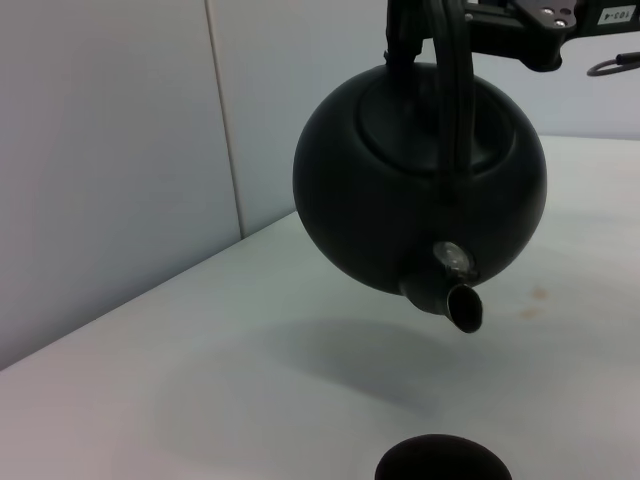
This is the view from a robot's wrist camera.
Input: Looking at this photo, would you say the surface at (x=324, y=190) is nearer to the camera than the arched handle at pixel (x=454, y=100)? Yes or no?
Output: No
Input: In terms of distance from the camera, by what margin does the surface at (x=423, y=344) exceed the teapot at pixel (x=419, y=190) in inches?
Output: About 4.6 inches
Input: How far does the camera sit from the surface at (x=558, y=304) in inches?
Output: About 15.4 inches
Input: Range to the surface at (x=524, y=393) in inches?
Output: About 12.4 inches
Input: How far off is the surface at (x=324, y=190) from the arched handle at pixel (x=454, y=100) in inches?
Output: About 2.7 inches
Input: The surface at (x=272, y=154) — depth in inches?
Output: About 22.4 inches
Input: Does the surface at (x=386, y=373) lie farther from the camera than the surface at (x=336, y=319)? Yes or no?
Output: No
